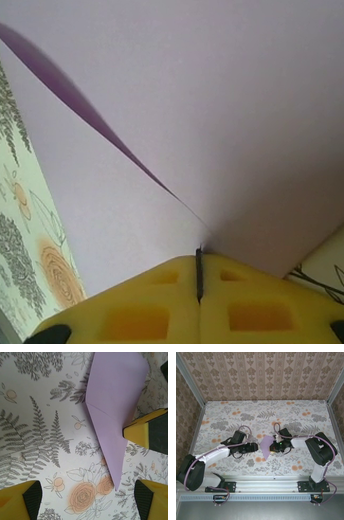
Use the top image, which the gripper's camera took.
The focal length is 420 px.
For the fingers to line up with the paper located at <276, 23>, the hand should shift 1.1 cm right.
